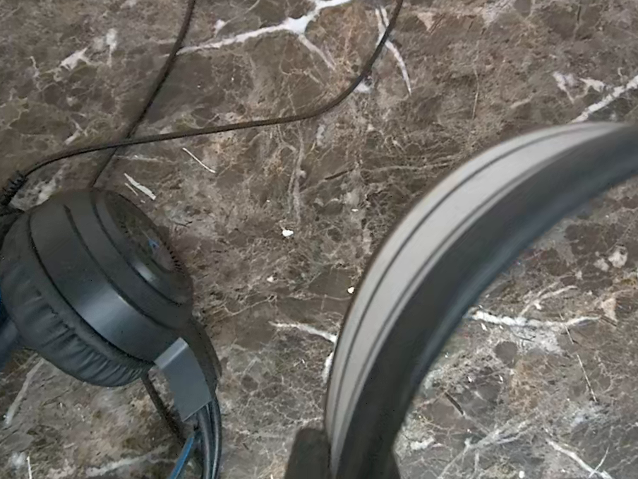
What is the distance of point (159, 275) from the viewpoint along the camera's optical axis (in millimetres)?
247

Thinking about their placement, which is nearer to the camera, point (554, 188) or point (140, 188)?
point (554, 188)

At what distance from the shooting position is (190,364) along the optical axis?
256 mm

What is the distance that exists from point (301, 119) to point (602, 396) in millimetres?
275

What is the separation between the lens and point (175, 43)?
1.100 ft

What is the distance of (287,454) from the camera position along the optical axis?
12.22 inches

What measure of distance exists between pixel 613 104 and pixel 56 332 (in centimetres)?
40.3

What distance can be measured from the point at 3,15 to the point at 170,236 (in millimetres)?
193

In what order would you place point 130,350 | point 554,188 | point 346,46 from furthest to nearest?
point 346,46, point 130,350, point 554,188

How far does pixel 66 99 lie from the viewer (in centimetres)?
32.8

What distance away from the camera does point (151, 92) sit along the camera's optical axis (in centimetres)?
33.1

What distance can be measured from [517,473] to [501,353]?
2.73 inches

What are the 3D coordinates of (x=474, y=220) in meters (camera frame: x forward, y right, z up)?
(0.069, 0.023, 0.003)

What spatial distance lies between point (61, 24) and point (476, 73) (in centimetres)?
31.0

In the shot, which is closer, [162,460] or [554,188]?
[554,188]

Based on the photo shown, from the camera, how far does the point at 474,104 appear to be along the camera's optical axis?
35.2cm

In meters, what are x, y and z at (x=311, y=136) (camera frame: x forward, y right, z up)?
(0.338, -0.005, 0.070)

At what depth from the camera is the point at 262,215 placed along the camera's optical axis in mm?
328

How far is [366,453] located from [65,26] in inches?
14.52

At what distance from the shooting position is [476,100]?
352 mm

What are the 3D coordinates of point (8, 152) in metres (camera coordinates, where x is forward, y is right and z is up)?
(0.321, -0.206, 0.055)

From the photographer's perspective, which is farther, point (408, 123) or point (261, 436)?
point (408, 123)

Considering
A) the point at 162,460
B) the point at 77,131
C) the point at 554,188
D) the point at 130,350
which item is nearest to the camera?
the point at 554,188
